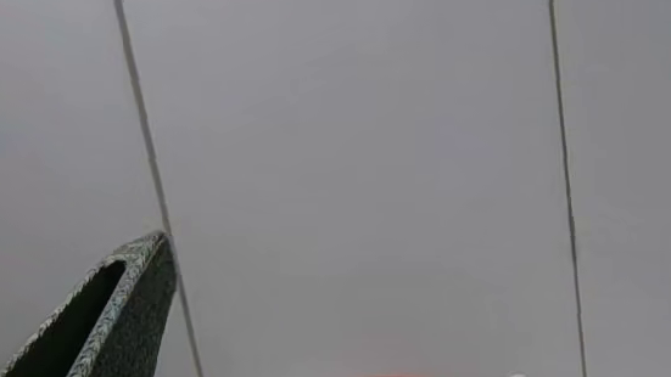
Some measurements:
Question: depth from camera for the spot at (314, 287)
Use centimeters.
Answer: Somewhere near 81.1 cm.

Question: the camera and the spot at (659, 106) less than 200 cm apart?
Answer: Yes.

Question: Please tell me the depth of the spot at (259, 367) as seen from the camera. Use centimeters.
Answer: The camera is 83.7 cm from the spot at (259, 367).

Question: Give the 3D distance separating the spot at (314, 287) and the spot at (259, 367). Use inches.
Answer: About 4.3 in, straight-line.

